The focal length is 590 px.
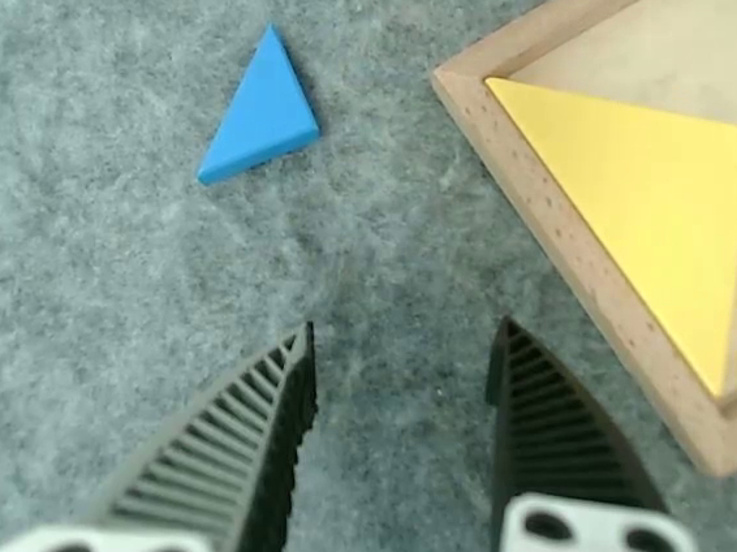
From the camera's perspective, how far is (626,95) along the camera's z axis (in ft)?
0.481

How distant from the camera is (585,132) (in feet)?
0.480

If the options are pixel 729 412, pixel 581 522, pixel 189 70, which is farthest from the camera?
pixel 189 70

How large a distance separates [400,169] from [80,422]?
0.103 m

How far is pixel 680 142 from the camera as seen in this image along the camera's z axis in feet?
0.475

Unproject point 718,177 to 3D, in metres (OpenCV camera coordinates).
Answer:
(0.084, -0.024, 0.143)

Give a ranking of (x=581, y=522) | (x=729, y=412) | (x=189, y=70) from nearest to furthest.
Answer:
1. (x=581, y=522)
2. (x=729, y=412)
3. (x=189, y=70)

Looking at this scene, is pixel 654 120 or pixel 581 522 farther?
pixel 654 120

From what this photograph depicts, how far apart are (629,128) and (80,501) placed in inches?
6.36

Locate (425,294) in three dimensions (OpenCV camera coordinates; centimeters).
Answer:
(1.4, 0.5, 14.9)

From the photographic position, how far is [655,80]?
5.80 inches

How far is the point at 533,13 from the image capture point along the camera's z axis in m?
0.153

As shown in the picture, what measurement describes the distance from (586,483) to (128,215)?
12.5 centimetres

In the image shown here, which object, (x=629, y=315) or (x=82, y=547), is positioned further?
(x=629, y=315)

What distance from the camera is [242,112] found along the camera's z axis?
5.98 inches

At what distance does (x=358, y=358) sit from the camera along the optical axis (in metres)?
0.146

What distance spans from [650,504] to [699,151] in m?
0.100

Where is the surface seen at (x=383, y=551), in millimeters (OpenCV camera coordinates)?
(4, 66, 144)

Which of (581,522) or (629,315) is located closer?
(581,522)

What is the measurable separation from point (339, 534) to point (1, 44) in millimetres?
160

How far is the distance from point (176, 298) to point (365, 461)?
6.2 centimetres

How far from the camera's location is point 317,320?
0.490 ft

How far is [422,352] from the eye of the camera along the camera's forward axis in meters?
0.145
